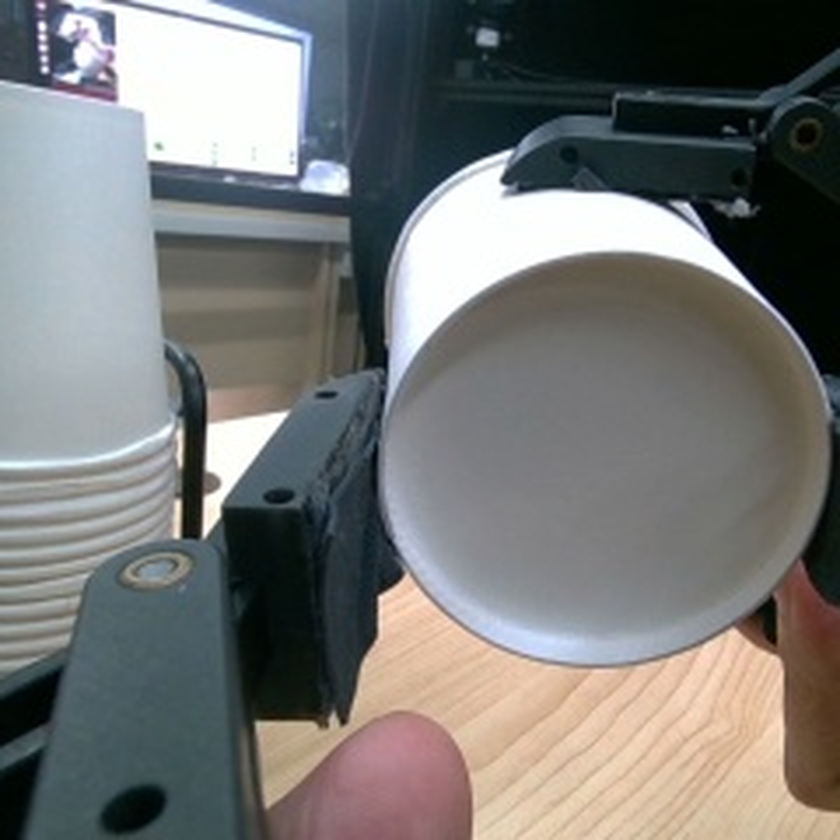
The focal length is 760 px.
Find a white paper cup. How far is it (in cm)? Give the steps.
Pixel: (603, 449)
Endpoints: (391, 403), (828, 422)
Apparent size = sqrt((828 - 391)**2 + (422 - 403)**2) = 437 px
True size ~ 5.3 cm
Distance = focal length * true size / apparent size = 760 * 5.3 / 437 = 9.2 cm
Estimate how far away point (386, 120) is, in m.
1.431
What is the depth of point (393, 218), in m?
1.490
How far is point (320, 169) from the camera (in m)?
2.044
